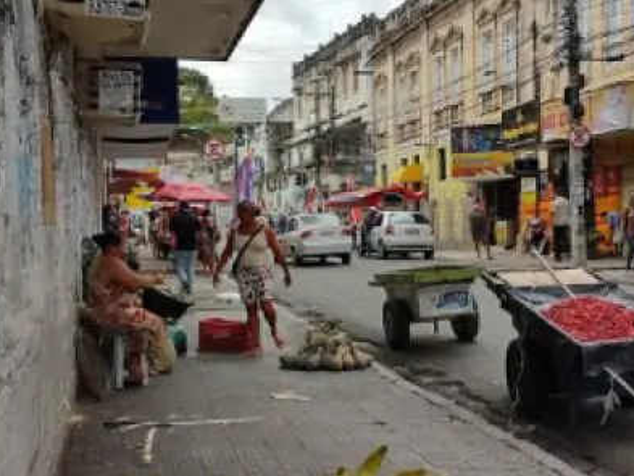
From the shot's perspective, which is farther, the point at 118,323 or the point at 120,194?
the point at 120,194

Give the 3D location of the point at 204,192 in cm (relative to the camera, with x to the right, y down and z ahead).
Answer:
(-319, -128, 2911)

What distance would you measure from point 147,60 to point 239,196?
23.1 metres

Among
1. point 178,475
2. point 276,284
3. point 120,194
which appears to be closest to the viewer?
point 178,475

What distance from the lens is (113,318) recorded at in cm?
932

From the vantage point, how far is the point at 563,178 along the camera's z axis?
3124 centimetres

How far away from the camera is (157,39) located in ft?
42.3

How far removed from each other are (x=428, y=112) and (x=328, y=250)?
581 inches

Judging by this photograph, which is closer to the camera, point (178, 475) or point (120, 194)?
point (178, 475)

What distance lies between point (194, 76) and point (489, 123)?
27621 mm

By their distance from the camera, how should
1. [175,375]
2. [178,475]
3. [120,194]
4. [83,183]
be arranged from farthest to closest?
1. [120,194]
2. [83,183]
3. [175,375]
4. [178,475]

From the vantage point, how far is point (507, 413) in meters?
8.70

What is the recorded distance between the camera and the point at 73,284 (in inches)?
373

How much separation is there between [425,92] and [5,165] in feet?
132

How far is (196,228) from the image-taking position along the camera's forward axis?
64.6ft

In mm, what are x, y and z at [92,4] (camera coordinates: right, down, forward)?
(-1529, -1597, 7062)

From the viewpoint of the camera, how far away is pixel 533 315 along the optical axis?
8100mm

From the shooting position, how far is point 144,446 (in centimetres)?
728

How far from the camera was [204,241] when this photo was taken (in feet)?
91.3

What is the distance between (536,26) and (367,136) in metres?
20.8

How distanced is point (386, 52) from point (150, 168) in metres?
20.2

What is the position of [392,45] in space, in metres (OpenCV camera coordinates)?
(3.57, -9.00, 48.02)

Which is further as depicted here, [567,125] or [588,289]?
[567,125]
